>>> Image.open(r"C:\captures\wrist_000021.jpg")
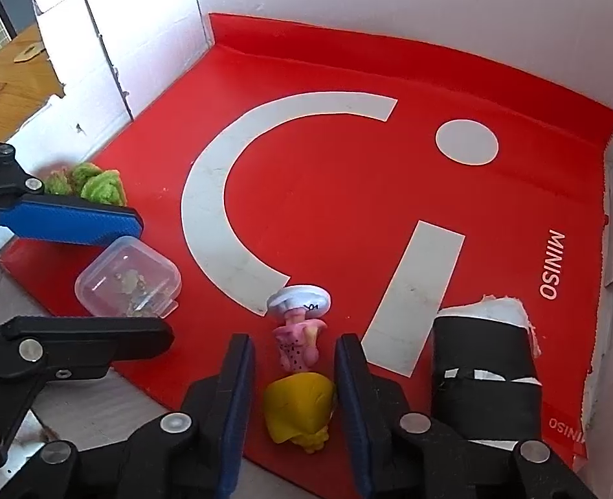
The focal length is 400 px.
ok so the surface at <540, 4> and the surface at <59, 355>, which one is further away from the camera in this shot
The surface at <540, 4>

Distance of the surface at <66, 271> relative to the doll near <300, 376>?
11.7 cm

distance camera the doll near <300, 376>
10.6 cm

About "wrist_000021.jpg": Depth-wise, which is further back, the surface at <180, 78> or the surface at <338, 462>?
The surface at <180, 78>

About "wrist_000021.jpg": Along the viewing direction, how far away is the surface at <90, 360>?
10.2 cm

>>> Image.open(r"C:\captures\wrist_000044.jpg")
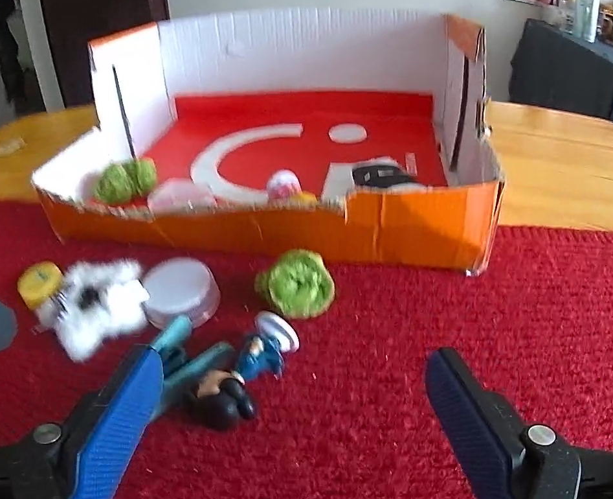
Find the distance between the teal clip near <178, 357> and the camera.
15.6 cm

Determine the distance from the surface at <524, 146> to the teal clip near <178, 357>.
34.5 cm

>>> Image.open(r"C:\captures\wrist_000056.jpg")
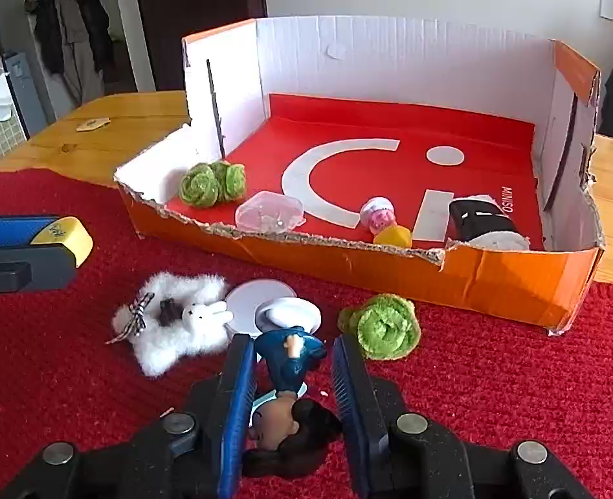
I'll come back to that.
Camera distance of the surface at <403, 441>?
7.3 cm

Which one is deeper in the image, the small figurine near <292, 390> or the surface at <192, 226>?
The surface at <192, 226>

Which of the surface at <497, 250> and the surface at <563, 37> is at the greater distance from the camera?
The surface at <563, 37>

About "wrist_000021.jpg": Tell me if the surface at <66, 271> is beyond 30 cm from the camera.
Nope

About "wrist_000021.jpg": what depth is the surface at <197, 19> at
23.1 cm

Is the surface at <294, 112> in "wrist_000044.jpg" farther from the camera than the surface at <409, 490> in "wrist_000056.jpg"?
Yep

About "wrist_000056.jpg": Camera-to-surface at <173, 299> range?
19.7 cm

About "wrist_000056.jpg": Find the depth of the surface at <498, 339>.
17.4 cm

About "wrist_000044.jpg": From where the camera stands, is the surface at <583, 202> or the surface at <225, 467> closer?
The surface at <225, 467>

